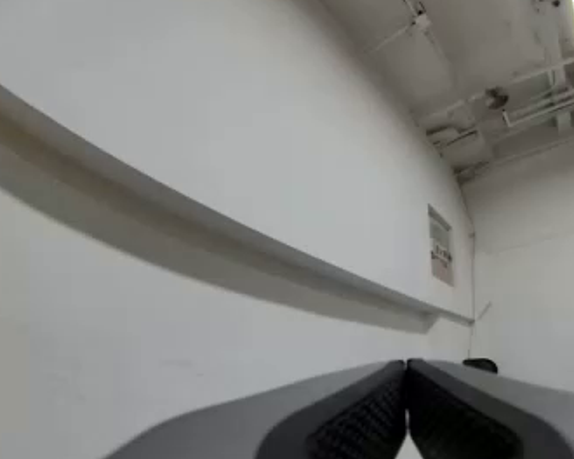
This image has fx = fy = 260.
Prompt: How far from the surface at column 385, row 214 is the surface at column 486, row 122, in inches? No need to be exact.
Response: Straight line: 59 inches.

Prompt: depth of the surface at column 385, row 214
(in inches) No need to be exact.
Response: The surface at column 385, row 214 sits about 49 inches away.

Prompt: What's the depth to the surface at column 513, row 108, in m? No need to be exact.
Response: Roughly 1.51 metres from the viewpoint.

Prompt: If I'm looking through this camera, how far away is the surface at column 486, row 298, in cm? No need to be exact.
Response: Somewhere near 170 centimetres.

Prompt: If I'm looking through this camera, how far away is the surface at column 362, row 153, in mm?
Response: 1252 millimetres, roughly.

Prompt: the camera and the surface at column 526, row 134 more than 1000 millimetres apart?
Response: yes

